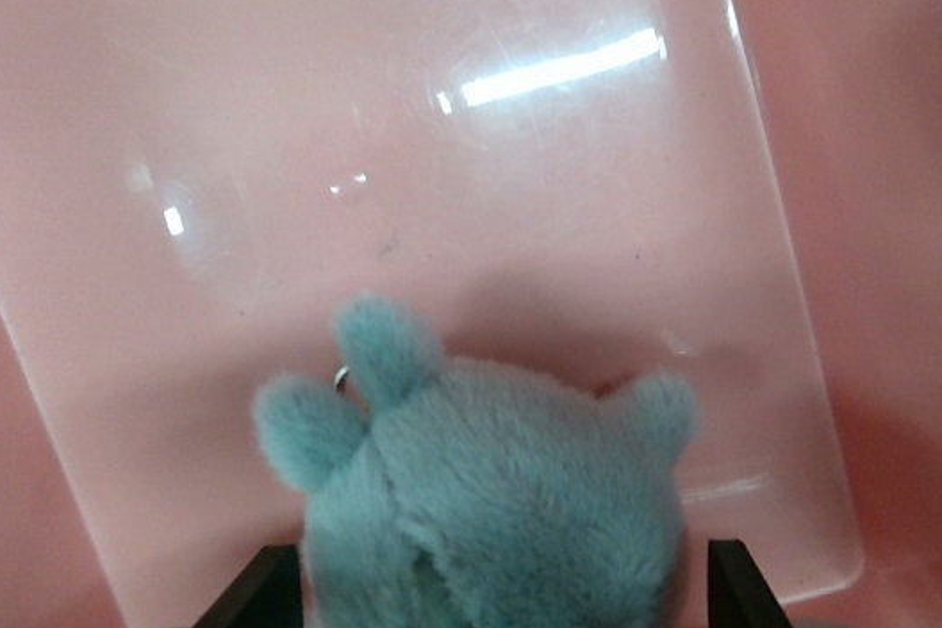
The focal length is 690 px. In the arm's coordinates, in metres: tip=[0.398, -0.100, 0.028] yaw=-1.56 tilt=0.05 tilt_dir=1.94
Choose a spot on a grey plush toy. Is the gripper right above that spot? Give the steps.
Grey plush toy: pixel (496, 525)
Where the gripper would land: (504, 555)
Error right in the picture ≈ 0.001 m
Error up in the picture ≈ 0.022 m
Picture right, in the arm's axes = (cos(yaw), sin(yaw)) = (cos(-1.56), sin(-1.56)) = (0.011, -1.000)
Picture up, in the arm's axes = (-sin(yaw), cos(yaw)) = (1.000, 0.011)
Move = error right * picture right + error up * picture up = 0.001 * (0.011, -1.000) + 0.022 * (1.000, 0.011) = (0.022, -0.001) m
New position = tip + move = (0.398, -0.100) + (0.022, -0.001) = (0.420, -0.101) m
Length of the move = sqrt(0.022^2 + (-0.001)^2) = 0.022 m
Lined up (within 0.02 m)? 0.022 >= 0.02, so no
